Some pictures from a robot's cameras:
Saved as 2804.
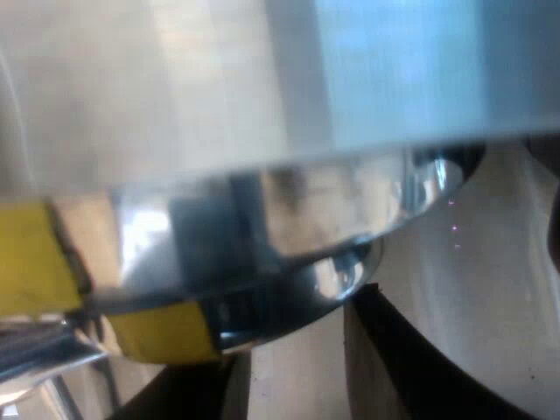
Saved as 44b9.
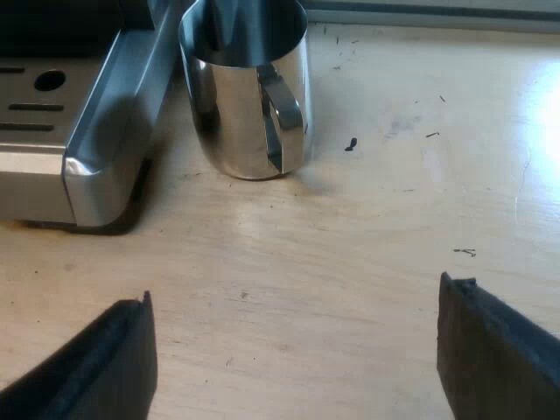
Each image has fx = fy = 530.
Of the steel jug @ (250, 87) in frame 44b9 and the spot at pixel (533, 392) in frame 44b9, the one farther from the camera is the steel jug @ (250, 87) in frame 44b9.
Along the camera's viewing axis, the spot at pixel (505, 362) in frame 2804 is 17 cm out.
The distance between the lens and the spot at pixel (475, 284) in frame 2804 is 17 cm.
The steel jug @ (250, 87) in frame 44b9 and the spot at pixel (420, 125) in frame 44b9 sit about 14 cm from each other.
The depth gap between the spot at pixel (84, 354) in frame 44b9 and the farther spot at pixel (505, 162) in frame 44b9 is 26 cm.
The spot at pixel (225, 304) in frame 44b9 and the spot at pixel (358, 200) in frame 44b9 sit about 11 cm from each other.
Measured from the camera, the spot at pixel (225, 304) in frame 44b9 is 29 cm away.
